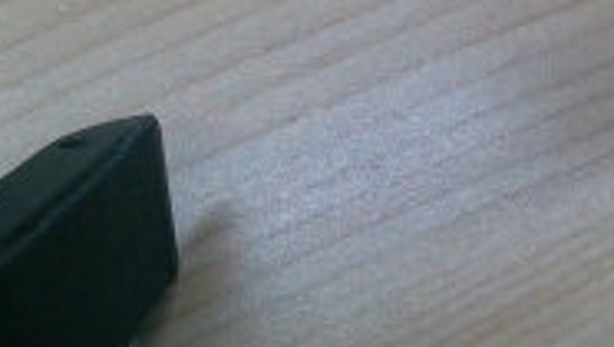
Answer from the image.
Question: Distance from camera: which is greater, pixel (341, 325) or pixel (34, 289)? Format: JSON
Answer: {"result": "pixel (341, 325)"}

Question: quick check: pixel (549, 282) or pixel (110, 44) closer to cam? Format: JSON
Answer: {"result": "pixel (549, 282)"}

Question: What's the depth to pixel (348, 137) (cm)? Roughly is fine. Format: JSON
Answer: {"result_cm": 11}

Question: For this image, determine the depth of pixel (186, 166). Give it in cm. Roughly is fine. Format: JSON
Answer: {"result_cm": 11}

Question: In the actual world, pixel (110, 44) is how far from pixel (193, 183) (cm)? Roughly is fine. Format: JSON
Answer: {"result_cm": 3}

